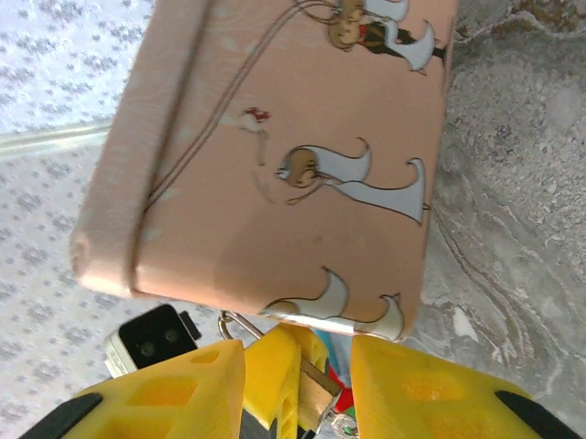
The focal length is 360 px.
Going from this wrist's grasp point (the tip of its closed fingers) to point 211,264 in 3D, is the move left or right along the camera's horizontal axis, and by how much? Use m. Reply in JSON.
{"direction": "left", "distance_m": 0.021}

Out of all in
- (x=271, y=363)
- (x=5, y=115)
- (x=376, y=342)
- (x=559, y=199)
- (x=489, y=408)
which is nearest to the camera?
(x=489, y=408)

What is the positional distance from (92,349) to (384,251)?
0.769 metres

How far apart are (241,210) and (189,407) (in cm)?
4.5

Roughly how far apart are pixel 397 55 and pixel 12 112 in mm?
779

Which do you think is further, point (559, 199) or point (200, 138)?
point (559, 199)

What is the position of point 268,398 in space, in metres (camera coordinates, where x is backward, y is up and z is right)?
(-0.144, -0.072, -0.011)

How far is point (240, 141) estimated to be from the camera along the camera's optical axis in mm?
92

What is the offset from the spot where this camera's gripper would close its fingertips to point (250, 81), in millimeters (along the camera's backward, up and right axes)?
(0, 72, -13)

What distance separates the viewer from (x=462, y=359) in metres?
0.204

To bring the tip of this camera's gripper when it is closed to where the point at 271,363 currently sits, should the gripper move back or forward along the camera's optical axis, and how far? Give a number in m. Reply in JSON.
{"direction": "forward", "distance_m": 0.056}

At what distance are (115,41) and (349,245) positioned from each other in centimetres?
58.1

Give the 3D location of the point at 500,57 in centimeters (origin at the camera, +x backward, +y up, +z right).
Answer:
(-13.3, 6.1, 7.7)

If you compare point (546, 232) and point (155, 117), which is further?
point (546, 232)

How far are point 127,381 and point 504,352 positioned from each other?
0.543 ft

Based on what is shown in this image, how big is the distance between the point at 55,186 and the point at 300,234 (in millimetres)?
815

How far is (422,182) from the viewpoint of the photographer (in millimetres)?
94

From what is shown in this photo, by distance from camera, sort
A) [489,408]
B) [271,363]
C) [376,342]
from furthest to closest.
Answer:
[271,363] → [376,342] → [489,408]

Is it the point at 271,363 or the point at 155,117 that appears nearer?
the point at 155,117

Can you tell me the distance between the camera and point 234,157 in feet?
0.298

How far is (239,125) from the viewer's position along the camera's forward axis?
0.302 feet

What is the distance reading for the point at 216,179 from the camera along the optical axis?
0.090 metres

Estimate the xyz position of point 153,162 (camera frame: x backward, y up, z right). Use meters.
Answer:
(-0.088, 0.014, -0.035)

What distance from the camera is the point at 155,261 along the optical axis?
8.6cm

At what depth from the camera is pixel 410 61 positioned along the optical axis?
0.099m

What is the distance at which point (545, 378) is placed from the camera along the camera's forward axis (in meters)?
0.143

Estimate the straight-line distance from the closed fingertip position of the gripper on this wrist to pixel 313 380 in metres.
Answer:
0.071
